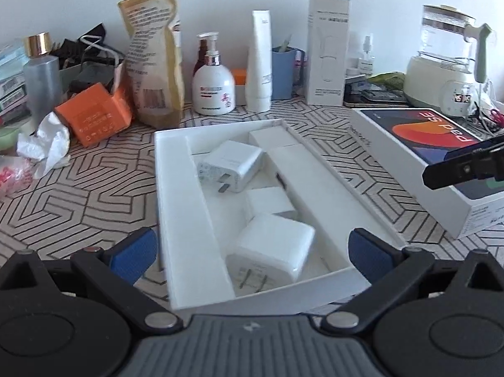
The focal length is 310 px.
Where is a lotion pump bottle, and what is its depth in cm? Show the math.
Pixel: (213, 85)
Endpoints: (193, 75), (231, 73)
Size in pixels = √((231 - 193)² + (75 - 73)²) = 38 px
Real size ≈ 6.6 cm
Depth = focal length · real size / size in pixels = 310 · 6.6 / 38 = 53.8 cm
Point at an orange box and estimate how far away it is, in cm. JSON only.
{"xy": [93, 114], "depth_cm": 40.0}
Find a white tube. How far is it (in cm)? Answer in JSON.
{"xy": [261, 60], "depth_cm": 51.1}
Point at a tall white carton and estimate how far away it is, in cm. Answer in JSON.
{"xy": [327, 50], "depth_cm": 54.5}
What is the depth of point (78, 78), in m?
0.393
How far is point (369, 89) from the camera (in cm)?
65.0
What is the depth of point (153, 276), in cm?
22.2
